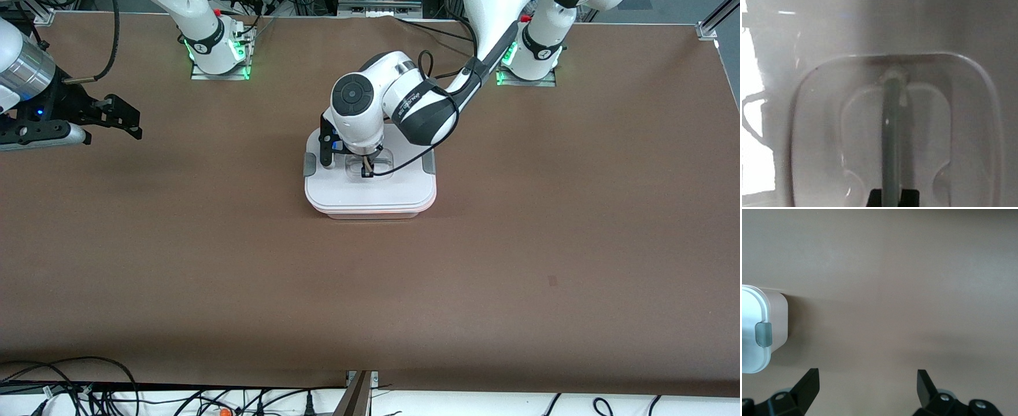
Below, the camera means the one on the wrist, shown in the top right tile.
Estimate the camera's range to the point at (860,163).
I'd estimate 22.6 cm.

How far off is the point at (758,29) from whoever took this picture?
The camera is 21.6 cm from the point at (758,29).

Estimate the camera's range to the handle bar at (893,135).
Roughly 20.6 cm.

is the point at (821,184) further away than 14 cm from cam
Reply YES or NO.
YES

